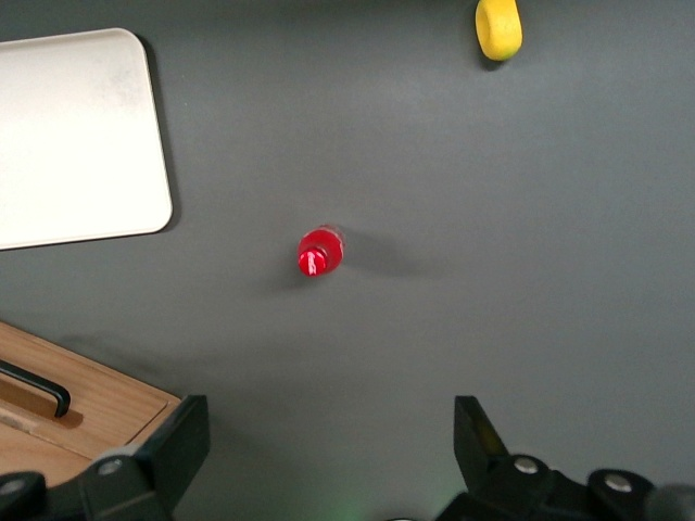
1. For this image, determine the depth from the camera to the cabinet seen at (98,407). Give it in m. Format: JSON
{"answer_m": 0.545}
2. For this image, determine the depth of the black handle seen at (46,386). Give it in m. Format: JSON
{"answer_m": 0.494}
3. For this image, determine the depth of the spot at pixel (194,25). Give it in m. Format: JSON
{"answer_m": 0.550}
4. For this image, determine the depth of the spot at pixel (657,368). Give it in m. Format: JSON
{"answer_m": 0.617}
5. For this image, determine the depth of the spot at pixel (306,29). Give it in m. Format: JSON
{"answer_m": 0.549}
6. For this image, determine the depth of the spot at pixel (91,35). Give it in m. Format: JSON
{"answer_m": 0.552}
